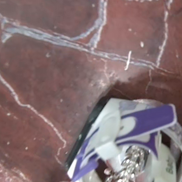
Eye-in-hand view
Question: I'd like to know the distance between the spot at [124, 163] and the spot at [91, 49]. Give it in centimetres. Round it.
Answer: 6

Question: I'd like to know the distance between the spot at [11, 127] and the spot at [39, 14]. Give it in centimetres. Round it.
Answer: 7

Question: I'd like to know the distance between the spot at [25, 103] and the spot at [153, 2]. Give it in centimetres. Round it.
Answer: 9

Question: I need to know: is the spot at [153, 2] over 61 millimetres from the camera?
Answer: Yep.

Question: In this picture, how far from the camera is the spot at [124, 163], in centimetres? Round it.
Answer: 11

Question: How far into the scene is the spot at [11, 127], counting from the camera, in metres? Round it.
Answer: 0.15

